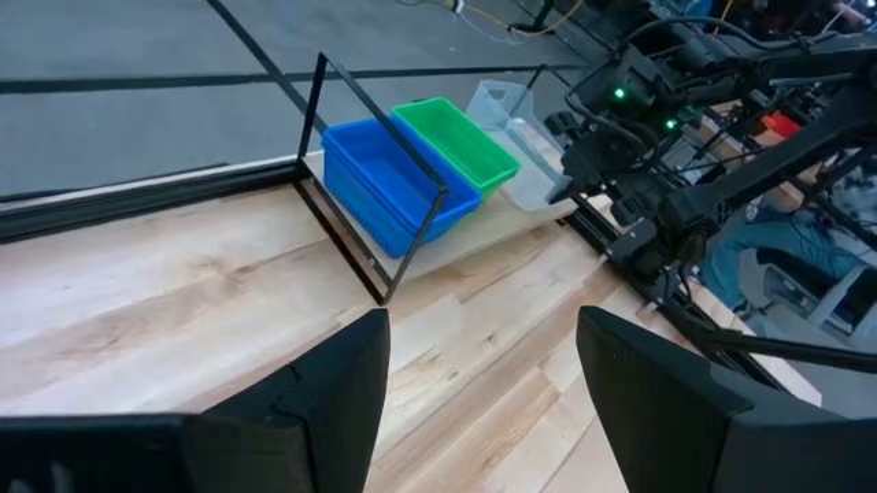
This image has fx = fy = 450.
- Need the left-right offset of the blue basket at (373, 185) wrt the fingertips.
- Left 8.0cm.
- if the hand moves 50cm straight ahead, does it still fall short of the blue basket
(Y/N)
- N.
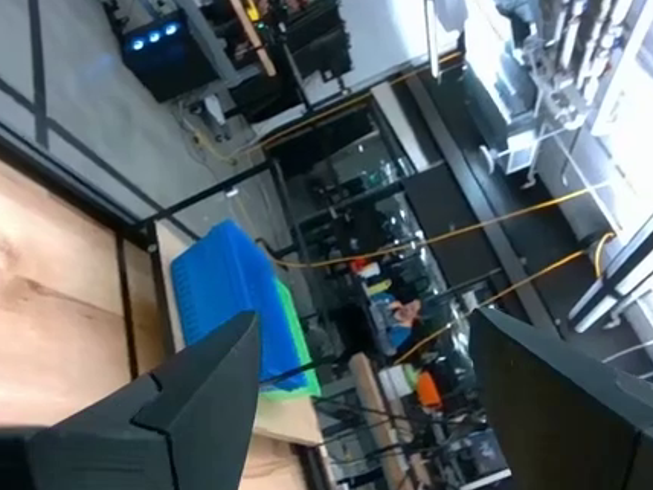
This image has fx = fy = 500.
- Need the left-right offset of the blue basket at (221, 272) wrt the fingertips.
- Left 9.9cm.
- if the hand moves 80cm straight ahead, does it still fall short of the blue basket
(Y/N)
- N.
